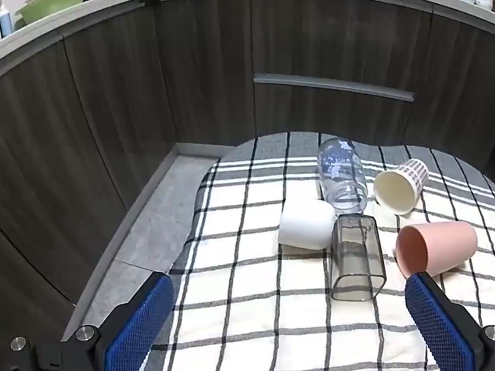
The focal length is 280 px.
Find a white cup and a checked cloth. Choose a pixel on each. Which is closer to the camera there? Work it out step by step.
White cup: pixel (306, 225), depth ≈ 33.6 cm
Checked cloth: pixel (292, 363), depth ≈ 26.3 cm
Comparison: 26.3 < 33.6
Closer: checked cloth
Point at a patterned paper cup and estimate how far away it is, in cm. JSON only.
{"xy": [400, 185], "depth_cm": 39.7}
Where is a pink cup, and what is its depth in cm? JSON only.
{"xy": [437, 247], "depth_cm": 30.0}
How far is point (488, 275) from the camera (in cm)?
33.5
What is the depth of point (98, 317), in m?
0.70
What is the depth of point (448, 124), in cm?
94.6
